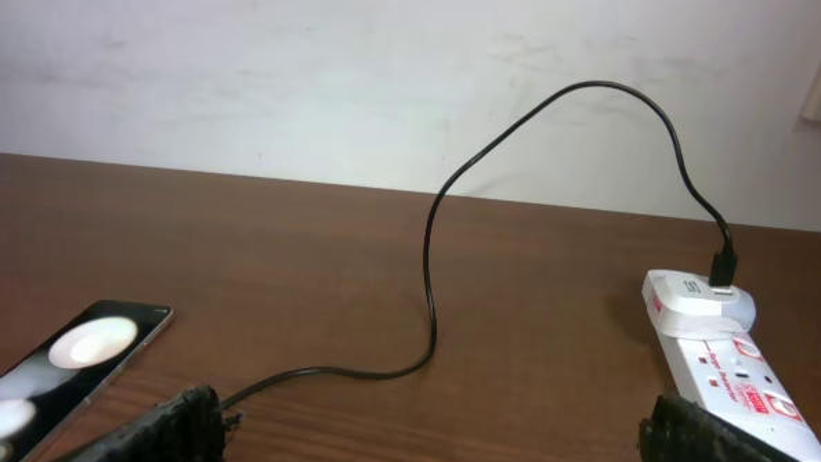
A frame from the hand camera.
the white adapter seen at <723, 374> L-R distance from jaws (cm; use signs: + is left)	-19.7
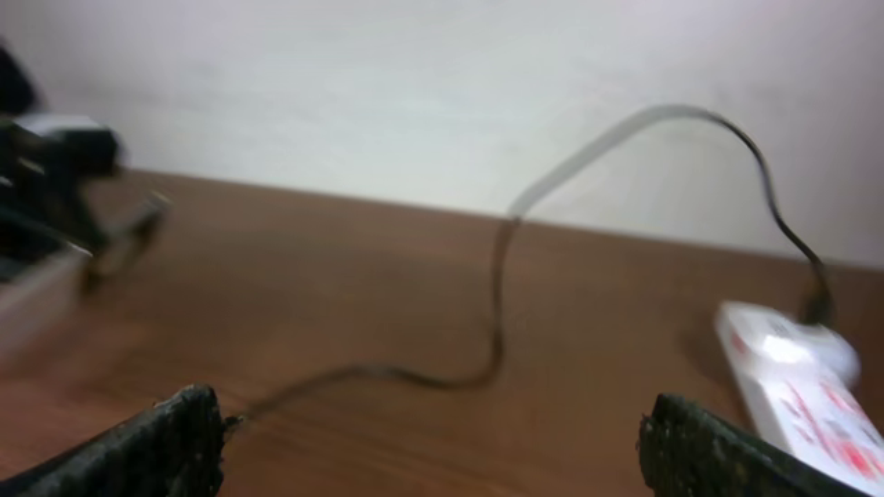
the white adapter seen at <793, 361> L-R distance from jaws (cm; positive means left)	-24.4
